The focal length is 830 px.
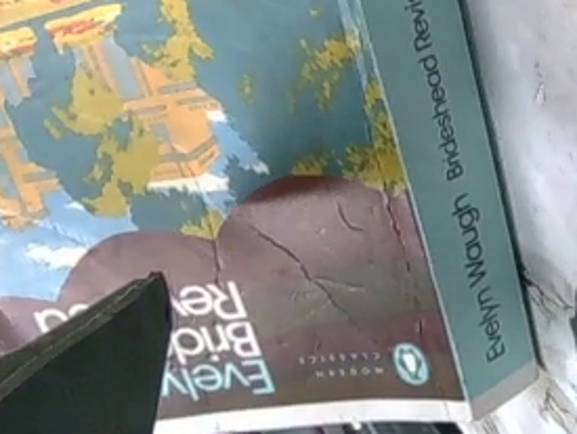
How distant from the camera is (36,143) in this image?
17.2 cm

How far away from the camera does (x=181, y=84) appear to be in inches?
6.13

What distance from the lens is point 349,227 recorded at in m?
0.159

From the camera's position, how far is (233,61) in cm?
15.0

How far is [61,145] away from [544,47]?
3.81 inches

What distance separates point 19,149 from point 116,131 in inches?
0.89

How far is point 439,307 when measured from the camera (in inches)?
6.35

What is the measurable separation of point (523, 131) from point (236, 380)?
87 mm

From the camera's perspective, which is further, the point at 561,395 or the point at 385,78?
the point at 561,395

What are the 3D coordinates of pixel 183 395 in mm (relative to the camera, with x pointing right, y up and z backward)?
(-23, -41, -195)

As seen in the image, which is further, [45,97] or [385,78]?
[45,97]

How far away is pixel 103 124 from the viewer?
0.165 metres

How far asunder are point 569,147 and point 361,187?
3.9cm

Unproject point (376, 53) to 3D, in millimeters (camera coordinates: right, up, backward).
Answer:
(15, 28, -139)

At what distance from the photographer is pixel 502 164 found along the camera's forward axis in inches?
6.15

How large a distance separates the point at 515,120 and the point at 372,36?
31mm

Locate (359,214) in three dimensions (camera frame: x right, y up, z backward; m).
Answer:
(0.014, 0.001, -0.157)

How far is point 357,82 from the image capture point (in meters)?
0.143

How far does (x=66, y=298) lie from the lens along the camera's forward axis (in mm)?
188

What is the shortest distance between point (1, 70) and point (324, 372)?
0.090 meters
